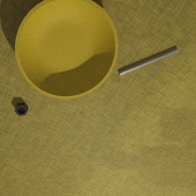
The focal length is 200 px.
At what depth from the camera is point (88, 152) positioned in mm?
278

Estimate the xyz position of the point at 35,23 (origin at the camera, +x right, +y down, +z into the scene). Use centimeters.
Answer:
(-5.6, -6.6, 17.3)

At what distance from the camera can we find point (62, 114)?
238mm

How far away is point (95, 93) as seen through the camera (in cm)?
23.8

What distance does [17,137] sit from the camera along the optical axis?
235mm

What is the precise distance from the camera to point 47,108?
0.750ft

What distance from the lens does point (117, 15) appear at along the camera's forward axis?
204mm

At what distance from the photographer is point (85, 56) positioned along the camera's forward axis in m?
0.210

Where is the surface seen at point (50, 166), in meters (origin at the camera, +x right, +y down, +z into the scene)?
(-0.066, 0.096, 0.271)

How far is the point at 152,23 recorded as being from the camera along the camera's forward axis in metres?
0.219

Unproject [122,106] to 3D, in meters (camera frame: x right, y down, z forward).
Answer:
(0.031, 0.012, 0.259)

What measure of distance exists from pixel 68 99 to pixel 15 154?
102 millimetres

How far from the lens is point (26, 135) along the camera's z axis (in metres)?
0.237
